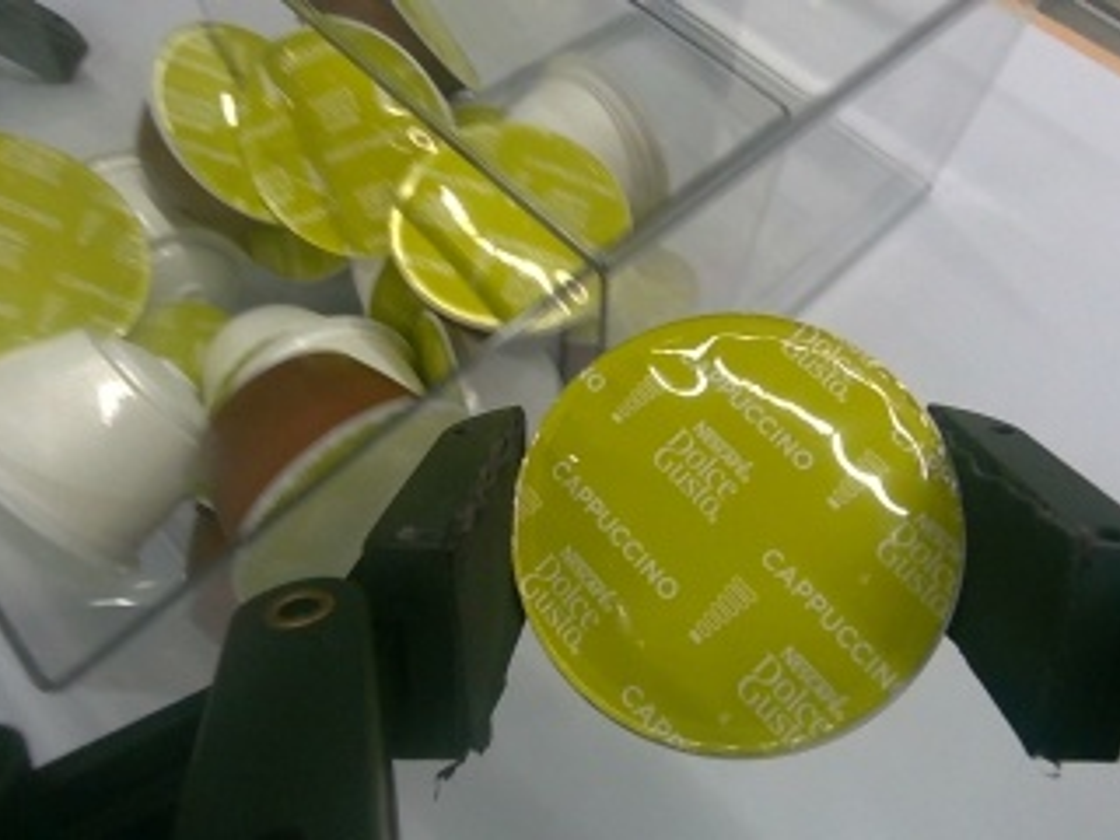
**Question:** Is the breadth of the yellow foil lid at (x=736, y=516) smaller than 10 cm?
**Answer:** Yep.

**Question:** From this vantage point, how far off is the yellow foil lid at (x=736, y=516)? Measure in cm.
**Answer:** 8.5 cm.

